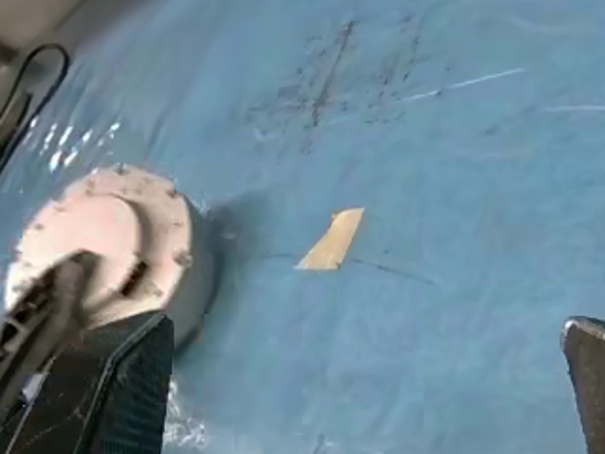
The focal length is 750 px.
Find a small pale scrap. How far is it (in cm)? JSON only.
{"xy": [329, 252], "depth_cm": 26.9}
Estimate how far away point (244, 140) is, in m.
0.37
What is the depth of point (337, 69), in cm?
32.7
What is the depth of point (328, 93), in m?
0.32
